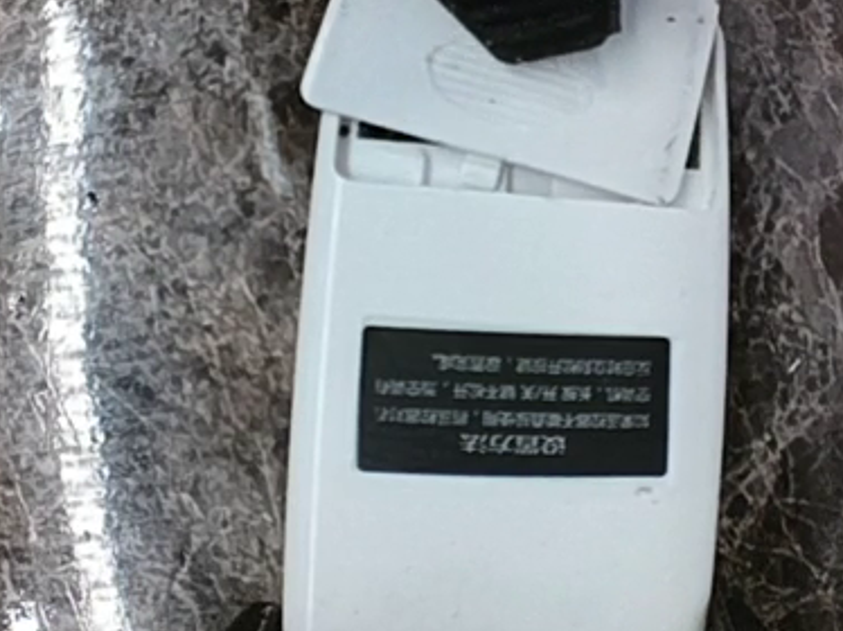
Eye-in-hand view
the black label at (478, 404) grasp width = 1.6 cm
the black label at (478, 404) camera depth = 8.8 cm
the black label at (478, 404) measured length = 3.6 cm
